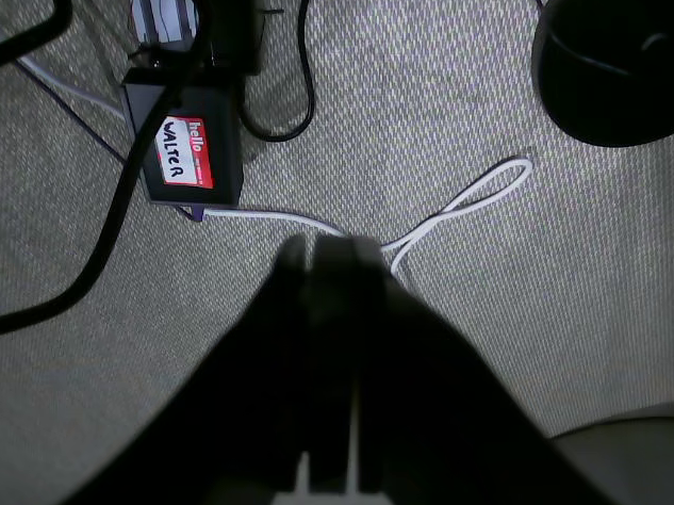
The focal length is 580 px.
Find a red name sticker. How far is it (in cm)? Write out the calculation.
Pixel: (186, 150)
Edges: (178, 116), (189, 186)
Span in the image = √((189 − 178)² + (186 − 116)²) = 71 px
Real span ≈ 6.5 cm
Depth = focal length × real span ÷ span in the image = 580 × 6.5 ÷ 71 = 53.1 cm
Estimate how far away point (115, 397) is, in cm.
101.4
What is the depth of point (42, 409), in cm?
104.2
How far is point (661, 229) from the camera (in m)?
0.747
